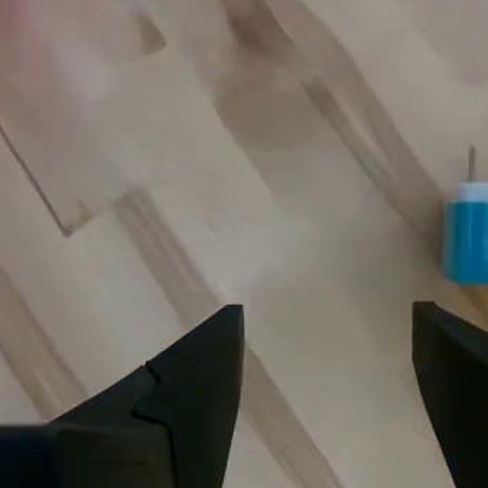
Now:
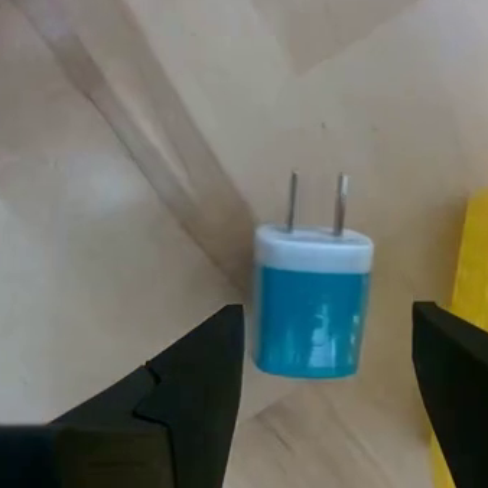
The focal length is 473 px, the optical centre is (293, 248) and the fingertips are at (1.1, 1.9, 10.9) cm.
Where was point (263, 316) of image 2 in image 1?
[455, 239]
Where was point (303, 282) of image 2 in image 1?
[486, 211]
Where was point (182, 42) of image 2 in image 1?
[386, 75]
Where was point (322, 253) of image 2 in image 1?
out of view
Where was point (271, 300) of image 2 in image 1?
[461, 226]
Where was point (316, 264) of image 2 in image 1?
out of view
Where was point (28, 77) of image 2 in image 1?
[288, 106]
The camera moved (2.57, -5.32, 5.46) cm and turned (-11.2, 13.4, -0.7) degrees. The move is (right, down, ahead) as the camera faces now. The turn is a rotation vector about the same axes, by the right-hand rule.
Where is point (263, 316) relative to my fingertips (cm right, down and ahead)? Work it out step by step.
Match in image 1: (455, 239)
Lens distortion: small
With the camera's turn undone = (455, 239) rotated by (11.2, -13.4, 0.7) degrees = (341, 149)
Shift in y = 149 - 316 = -167 px
Pixels from centre = 149 - 248 = -99 px
Depth = (focal length · move down - pixels from centre · move ahead) / shift = (473 · (-5.32) - (-99) · 5.46) / (-167) = (-2516.36 - (-540.54)) / (-167) = -1975.82 / (-167) = 11.8 cm
Right of the camera = (x - centre x) · depth / focal length = (263 - 293) · 11.8 / 473 = -0.7 cm
Down from the camera = (y - centre y) · depth / focal length = (316 - 248) · 11.8 / 473 = 1.7 cm
From the fingertips = (right, down, depth) - fingertips = (-0.7, 1.7, 11.8) - (1.1, 1.9, 10.9) = (-1.8, -0.2, 0.9) cm
Between the fingers? maybe
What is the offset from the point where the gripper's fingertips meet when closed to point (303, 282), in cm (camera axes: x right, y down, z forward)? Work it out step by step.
Match in image 1: (486, 211)
Lens distortion: small
With the camera's turn undone = (486, 211) rotated by (11.2, -13.4, 0.7) degrees = (371, 122)
Shift in y = 122 - 282 = -160 px
Pixels from centre = 122 - 248 = -126 px
Depth = (focal length · move down - pixels from centre · move ahead) / shift = (473 · (-5.32) - (-126) · 5.46) / (-160) = (-2516.36 - (-687.96)) / (-160) = -1828.4 / (-160) = 11.4 cm
Right of the camera = (x - centre x) · depth / focal length = (303 - 293) · 11.4 / 473 = 0.2 cm
Down from the camera = (y - centre y) · depth / focal length = (282 - 248) · 11.4 / 473 = 0.8 cm
From the fingertips = (right, down, depth) - fingertips = (0.2, 0.8, 11.4) - (1.1, 1.9, 10.9) = (-0.9, -1.1, 0.5) cm
Between the fingers? maybe
